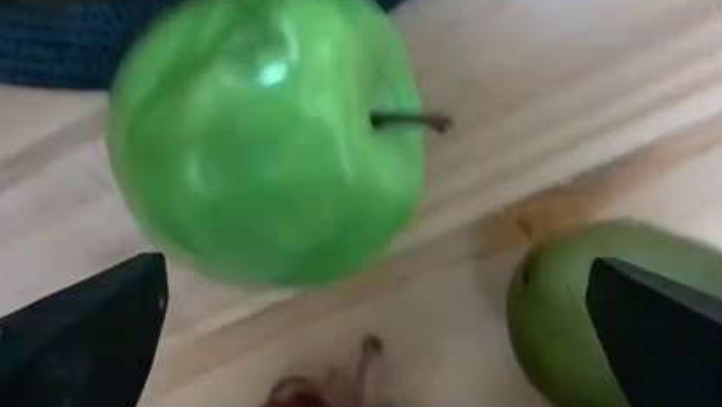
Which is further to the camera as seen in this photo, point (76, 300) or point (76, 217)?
point (76, 217)

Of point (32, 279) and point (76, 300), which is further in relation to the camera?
point (32, 279)

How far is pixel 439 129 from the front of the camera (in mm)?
186

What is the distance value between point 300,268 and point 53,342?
0.254 feet

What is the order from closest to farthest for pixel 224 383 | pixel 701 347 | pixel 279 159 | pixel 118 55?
pixel 701 347 → pixel 279 159 → pixel 118 55 → pixel 224 383

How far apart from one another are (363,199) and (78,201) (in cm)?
11.8

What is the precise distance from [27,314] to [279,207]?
0.063 meters

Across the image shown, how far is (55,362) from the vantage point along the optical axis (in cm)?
6.9

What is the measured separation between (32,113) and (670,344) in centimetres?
19.4

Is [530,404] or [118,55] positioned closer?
[118,55]

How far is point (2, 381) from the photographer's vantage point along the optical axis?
0.198ft

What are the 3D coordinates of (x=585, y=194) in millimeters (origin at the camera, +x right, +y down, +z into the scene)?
(80, -3, 206)

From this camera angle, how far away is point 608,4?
0.607 ft

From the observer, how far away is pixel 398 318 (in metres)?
0.219

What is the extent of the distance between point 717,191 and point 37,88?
240 millimetres

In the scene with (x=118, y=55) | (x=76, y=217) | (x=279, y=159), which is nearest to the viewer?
(x=279, y=159)

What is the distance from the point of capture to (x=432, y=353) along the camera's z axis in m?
0.223

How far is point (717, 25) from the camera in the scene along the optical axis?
0.189 meters

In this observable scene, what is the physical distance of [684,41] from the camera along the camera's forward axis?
0.190 meters

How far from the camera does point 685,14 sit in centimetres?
18.7

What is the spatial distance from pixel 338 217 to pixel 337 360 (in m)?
0.103

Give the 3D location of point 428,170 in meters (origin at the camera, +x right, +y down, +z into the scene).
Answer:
(0.023, -0.012, 0.200)

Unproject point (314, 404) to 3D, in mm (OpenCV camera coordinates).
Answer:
(-17, 74, 211)
